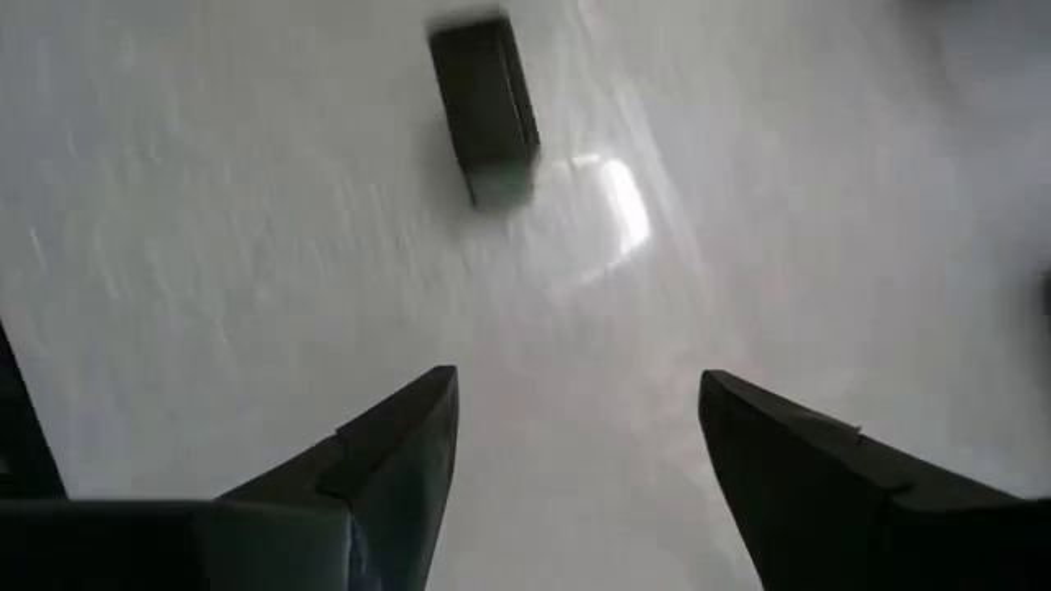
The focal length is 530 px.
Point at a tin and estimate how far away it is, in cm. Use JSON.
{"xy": [485, 107], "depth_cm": 21.1}
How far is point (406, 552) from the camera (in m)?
0.079
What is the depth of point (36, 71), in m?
0.277
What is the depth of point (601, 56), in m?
0.283
